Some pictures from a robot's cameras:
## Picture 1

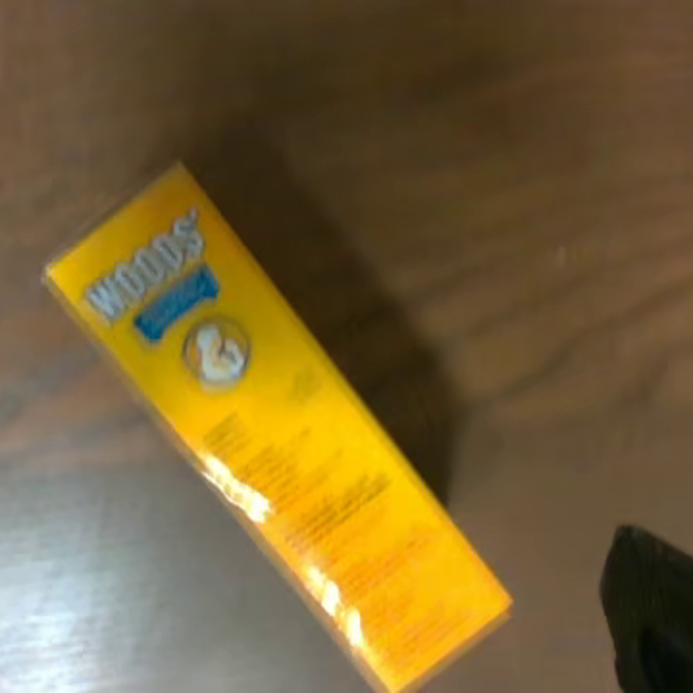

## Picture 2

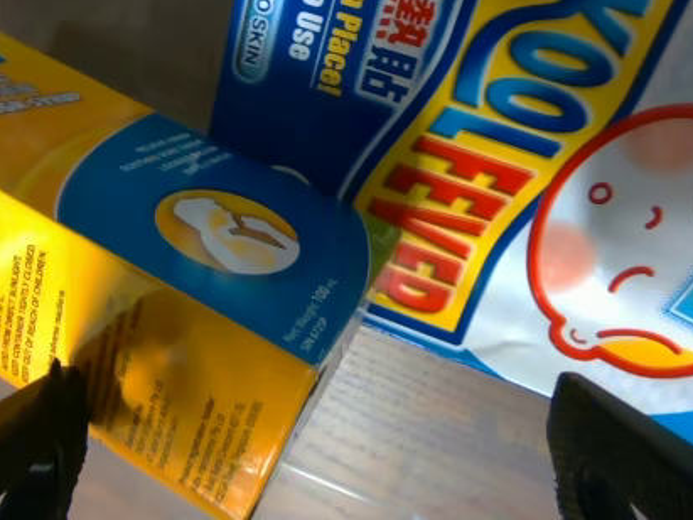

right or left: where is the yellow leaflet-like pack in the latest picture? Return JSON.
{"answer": "left"}
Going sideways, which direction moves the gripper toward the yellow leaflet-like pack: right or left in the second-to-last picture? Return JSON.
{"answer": "left"}
